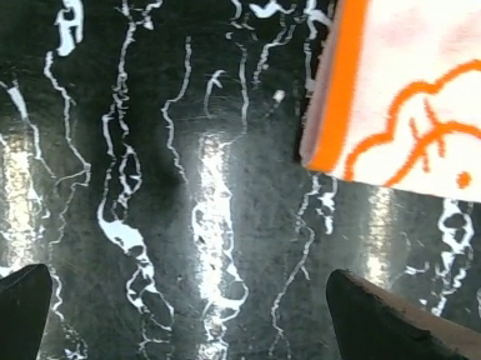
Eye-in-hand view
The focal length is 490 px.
[INFO] distance, fingertips to the towel seen at (452, 94): 23.1 cm.
